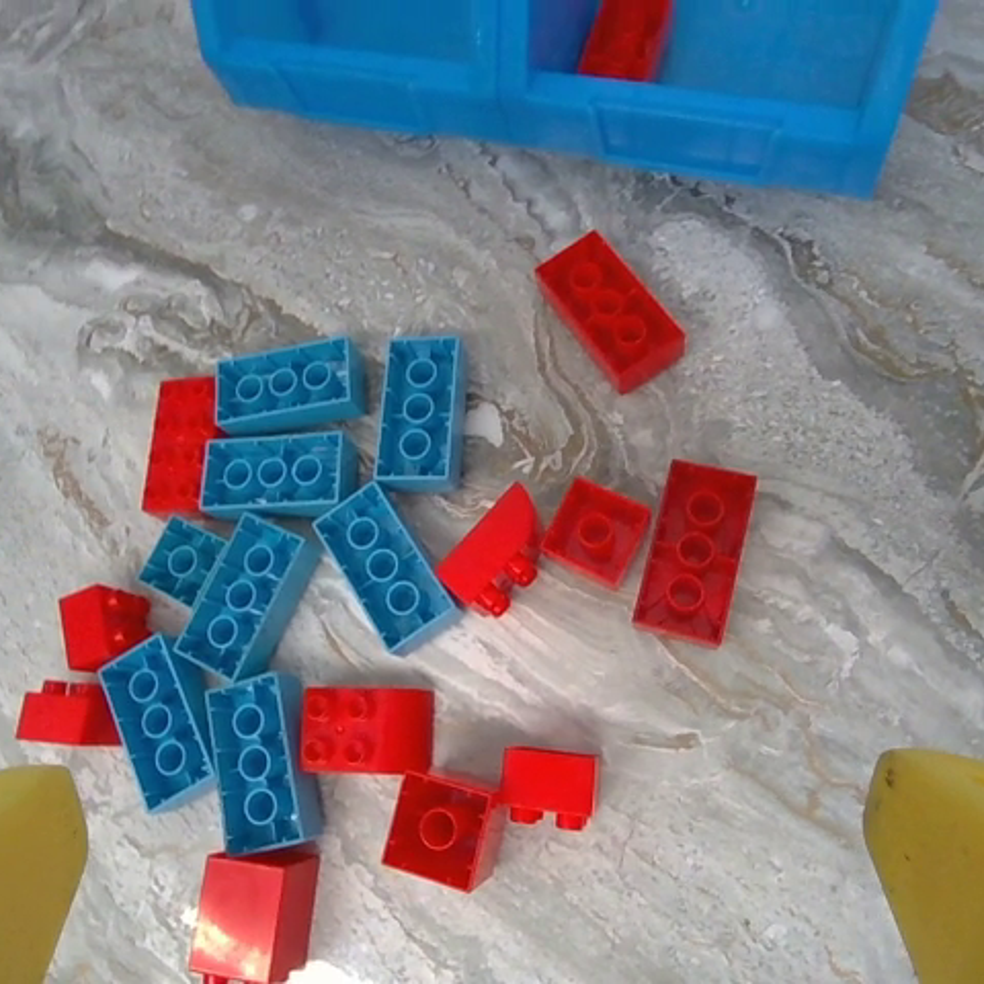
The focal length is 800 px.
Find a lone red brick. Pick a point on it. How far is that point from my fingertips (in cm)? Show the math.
Where the fingertips would meet: at (475, 796), depth ≈ 9.3 cm
Lone red brick: at (611, 310), depth ≈ 32.9 cm
Forward = object depth − fingertip depth = 32.9 − 9.3 = 23.6 cm
Right of the fingertips ≈ 5.9 cm
Down from the fingertips ≈ -11.0 cm
Straight-line distance = √(forward² + right² + down²) = √(23.6² + 5.9² + (-11.0)²) = 26.7 cm
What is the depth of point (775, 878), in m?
0.273
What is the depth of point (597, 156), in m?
0.348
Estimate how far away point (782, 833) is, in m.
0.277
